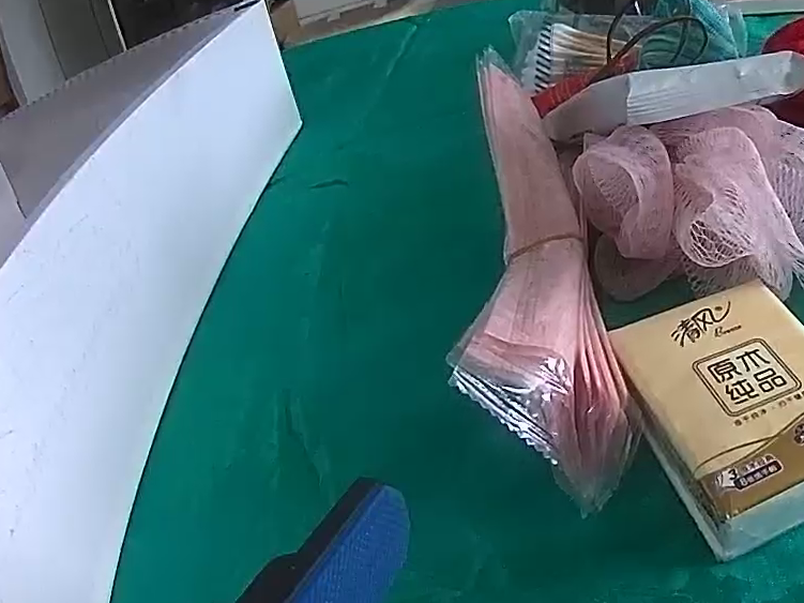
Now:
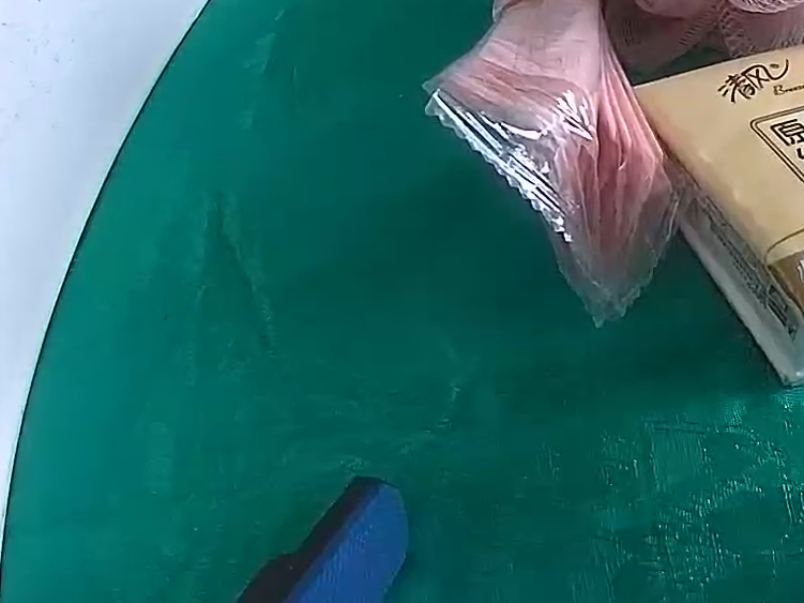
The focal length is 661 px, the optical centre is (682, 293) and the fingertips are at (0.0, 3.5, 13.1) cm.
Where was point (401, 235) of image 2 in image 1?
[437, 441]
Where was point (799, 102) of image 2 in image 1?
[733, 342]
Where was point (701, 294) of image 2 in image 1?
[661, 489]
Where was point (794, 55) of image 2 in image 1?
[737, 295]
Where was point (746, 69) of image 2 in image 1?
[696, 313]
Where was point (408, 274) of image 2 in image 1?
[443, 473]
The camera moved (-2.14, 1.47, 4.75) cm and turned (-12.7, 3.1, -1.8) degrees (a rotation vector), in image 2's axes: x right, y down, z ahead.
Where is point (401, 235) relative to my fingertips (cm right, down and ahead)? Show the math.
Match in image 1: (437, 441)
Lens distortion: too large to triangulate
Depth ≈ 15.2 cm
Right of the camera ≈ -6.9 cm
Down from the camera ≈ -1.4 cm
From the fingertips = (right, down, depth) - fingertips = (-6.9, -1.4, 15.2) - (0.0, 3.5, 13.1) = (-6.9, -4.9, 2.1) cm
Between the fingers? no
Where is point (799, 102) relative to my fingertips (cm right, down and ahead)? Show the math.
Match in image 1: (733, 342)
Lens distortion: small
Corrected for the turn = (733, 342) rotated by (12.7, -3.1, 1.8) degrees = (698, 196)
Parallax in x = 698 - 799 = -101 px
Pixels from centre = 698 - 682 = 16 px
Depth = (focal length × move right - pixels from centre × move ahead) / parallax = (661 × (-2.14) - 16 × 4.75) / (-101) = (-1414.54 - 76) / (-101) = -1490.54 / (-101) = 14.8 cm
Right of the camera ≈ 2.7 cm
Down from the camera ≈ -4.5 cm
From the fingertips = (right, down, depth) - fingertips = (2.7, -4.5, 14.8) - (0.0, 3.5, 13.1) = (2.7, -8.0, 1.7) cm
Between the fingers? no
